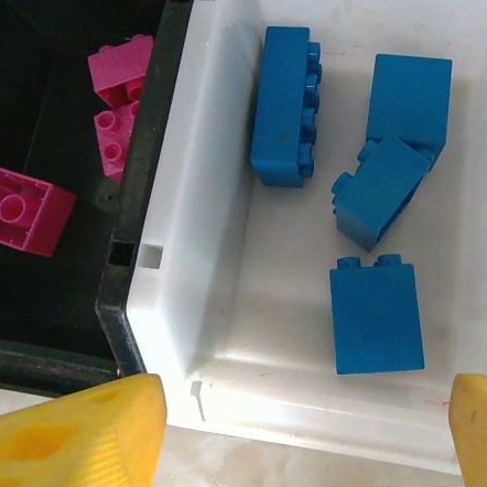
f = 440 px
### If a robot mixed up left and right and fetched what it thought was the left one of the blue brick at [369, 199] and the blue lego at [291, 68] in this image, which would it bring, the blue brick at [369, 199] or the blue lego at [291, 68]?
the blue brick

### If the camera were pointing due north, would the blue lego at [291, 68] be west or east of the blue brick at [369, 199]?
west

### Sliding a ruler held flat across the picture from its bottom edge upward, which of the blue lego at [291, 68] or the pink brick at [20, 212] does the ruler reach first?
the pink brick

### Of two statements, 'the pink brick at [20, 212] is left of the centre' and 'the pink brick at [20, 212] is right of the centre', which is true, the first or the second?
the first

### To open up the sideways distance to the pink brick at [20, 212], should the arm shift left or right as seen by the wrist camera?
right

